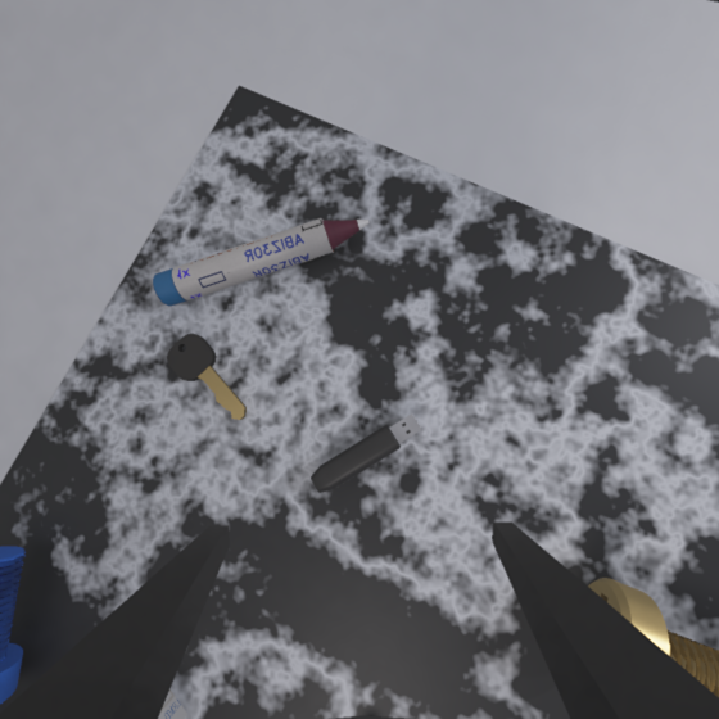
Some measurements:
Operator: How far is the marker at pixel 253,259 from me, looking through this camera?
Robot: 18.8 cm.
Operator: What is the distance between the camera and the key at pixel 203,369?
Robot: 19.5 cm.
Operator: Say the depth of pixel 681,524.
Robot: 16.7 cm.
Operator: i need the depth for the plug at pixel 363,455
Robot: 17.2 cm.
Operator: Along the viewing direction, how far away is pixel 601,496?
Robot: 17.2 cm.
Operator: Is pixel 494,39 nearer than 50 cm to the camera or not?
Robot: Yes.
Operator: Pixel 209,116 and pixel 506,500: which one is nearer to the camera?
Robot: Pixel 506,500.
Operator: Any idea how far the key at pixel 203,369 is from the plug at pixel 363,455?
Robot: 8.8 cm.
